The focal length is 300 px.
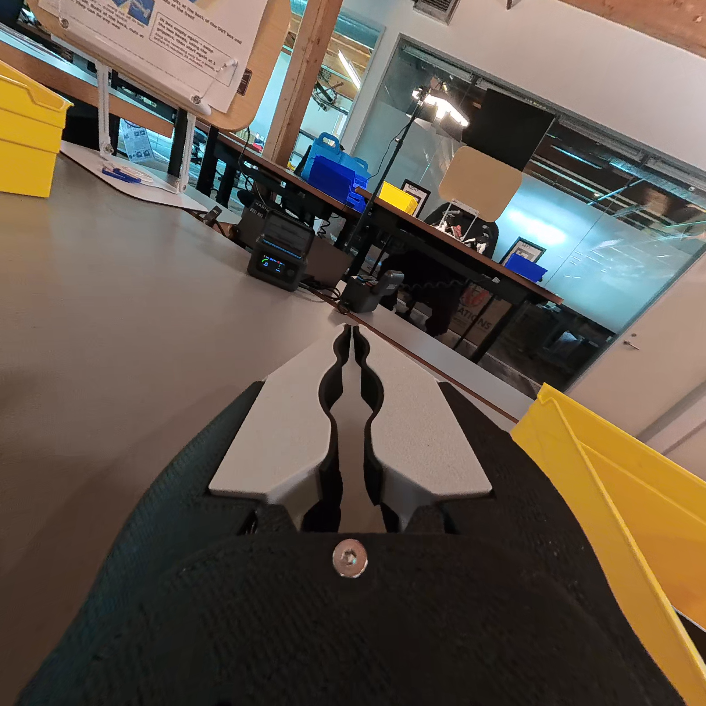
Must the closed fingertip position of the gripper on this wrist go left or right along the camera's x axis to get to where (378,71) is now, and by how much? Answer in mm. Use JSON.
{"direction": "right", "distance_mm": 285}

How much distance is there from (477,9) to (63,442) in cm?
451.2

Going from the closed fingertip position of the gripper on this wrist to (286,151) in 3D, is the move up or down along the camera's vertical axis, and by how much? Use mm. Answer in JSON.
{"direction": "up", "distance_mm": 1789}

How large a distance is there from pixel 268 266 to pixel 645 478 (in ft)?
1.491

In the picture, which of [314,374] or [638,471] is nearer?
[314,374]

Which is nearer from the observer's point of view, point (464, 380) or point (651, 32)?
point (464, 380)

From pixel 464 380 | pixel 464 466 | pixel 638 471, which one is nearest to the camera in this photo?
pixel 464 466

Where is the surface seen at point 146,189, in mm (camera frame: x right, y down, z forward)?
(-361, -285, 518)

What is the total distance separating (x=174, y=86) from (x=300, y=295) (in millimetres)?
375

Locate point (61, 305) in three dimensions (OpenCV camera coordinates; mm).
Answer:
(-209, -34, 212)

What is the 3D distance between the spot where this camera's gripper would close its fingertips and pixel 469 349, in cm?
363.4

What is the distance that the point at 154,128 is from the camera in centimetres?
64.2

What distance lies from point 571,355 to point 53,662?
14.425 feet

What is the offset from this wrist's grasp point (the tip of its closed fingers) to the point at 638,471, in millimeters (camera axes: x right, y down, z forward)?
(225, 107, 80)

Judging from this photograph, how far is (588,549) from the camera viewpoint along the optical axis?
5.5cm

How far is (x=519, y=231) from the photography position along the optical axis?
333.9 cm

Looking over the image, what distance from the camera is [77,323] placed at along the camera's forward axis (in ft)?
0.676

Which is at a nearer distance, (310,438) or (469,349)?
(310,438)

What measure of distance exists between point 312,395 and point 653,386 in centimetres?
459.9

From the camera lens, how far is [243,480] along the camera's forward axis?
0.067 meters

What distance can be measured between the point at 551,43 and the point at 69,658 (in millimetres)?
4397

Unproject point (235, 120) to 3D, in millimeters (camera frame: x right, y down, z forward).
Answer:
(-195, -386, 493)

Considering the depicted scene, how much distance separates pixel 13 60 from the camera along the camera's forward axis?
0.435 metres

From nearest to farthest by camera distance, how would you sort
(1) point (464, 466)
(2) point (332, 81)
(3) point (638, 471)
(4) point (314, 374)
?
(1) point (464, 466) → (4) point (314, 374) → (3) point (638, 471) → (2) point (332, 81)

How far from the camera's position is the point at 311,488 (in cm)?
7.0

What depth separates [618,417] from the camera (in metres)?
3.453

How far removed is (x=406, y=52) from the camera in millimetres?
3220
